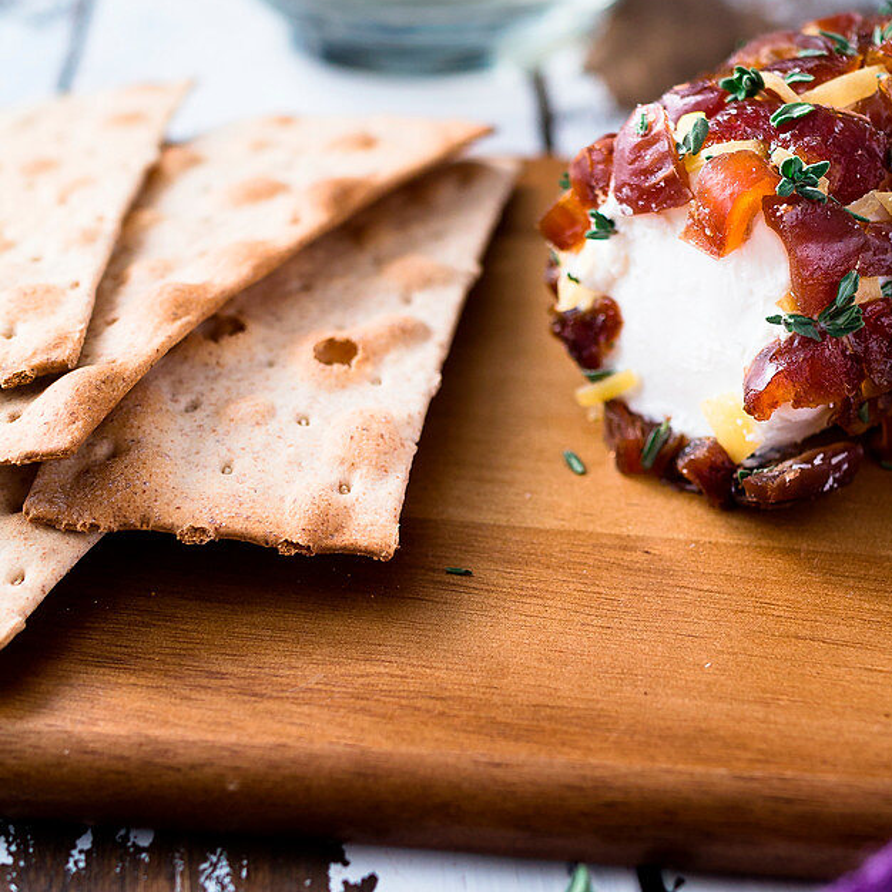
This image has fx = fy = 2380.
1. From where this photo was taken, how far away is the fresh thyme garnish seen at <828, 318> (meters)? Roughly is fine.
It's about 0.37 meters away.
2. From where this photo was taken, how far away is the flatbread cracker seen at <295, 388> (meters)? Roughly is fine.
It's about 0.39 meters away.
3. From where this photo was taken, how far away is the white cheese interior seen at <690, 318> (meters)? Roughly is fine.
It's about 0.38 meters away.
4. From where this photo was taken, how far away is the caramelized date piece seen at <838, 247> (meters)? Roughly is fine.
It's about 0.36 meters away.
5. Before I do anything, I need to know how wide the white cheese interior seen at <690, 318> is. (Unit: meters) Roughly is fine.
I'd put it at 0.03 meters.
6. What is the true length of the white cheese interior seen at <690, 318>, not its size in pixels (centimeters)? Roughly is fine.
I make the white cheese interior seen at <690, 318> about 5 centimeters.
